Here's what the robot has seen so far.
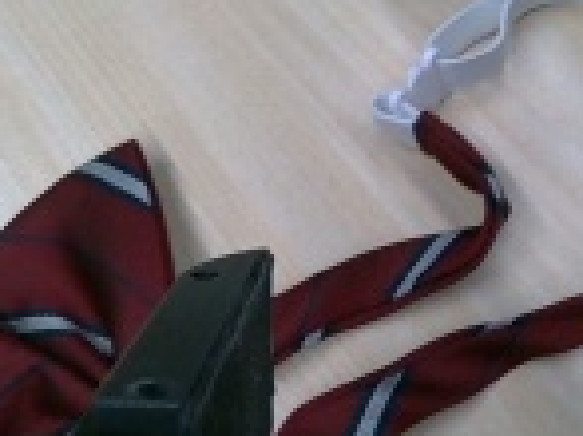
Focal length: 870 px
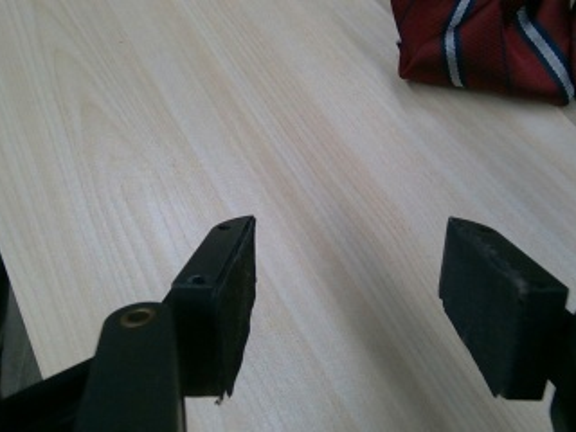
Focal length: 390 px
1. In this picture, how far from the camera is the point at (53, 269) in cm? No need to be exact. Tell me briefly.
19 cm from the camera.
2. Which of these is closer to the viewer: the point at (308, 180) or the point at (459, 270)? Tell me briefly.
The point at (459, 270), by the look of it.
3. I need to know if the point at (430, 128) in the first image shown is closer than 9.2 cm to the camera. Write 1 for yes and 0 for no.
0
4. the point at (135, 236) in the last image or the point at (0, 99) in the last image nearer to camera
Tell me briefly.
Pretty sure it's the point at (135, 236) in the last image.
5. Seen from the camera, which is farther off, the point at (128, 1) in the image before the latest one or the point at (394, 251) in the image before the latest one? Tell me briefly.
The point at (128, 1) in the image before the latest one, it's more distant.
